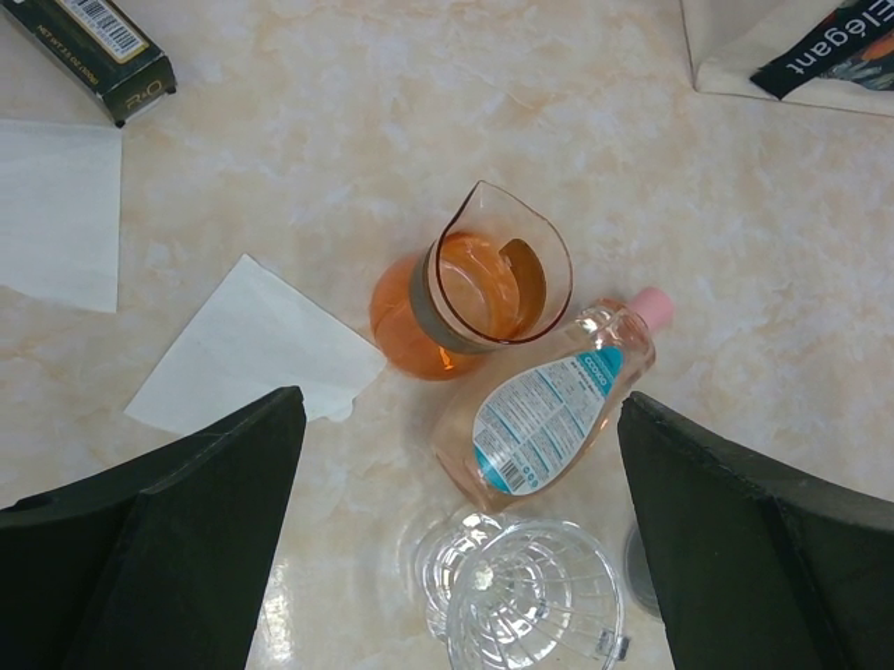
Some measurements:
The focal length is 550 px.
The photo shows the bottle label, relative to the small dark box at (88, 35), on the right.
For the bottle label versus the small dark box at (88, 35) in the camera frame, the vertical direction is down.
